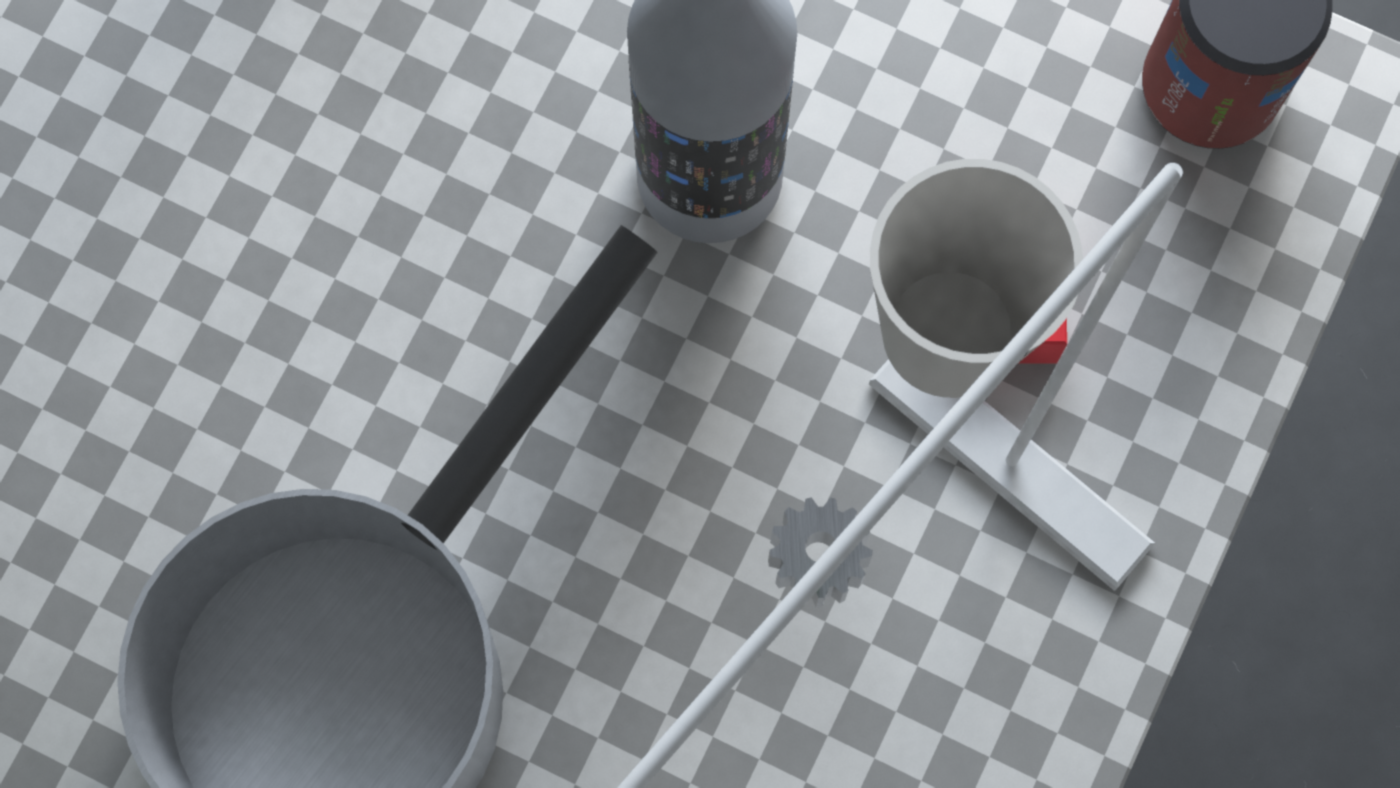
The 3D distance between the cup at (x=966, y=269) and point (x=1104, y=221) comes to 0.36 m.
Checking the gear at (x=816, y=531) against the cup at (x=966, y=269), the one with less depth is the gear.
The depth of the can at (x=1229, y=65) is 1.17 m.
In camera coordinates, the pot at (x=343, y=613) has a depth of 1.21 m.
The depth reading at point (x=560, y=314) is 1.13 m.
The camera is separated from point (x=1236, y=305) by 1.25 m.
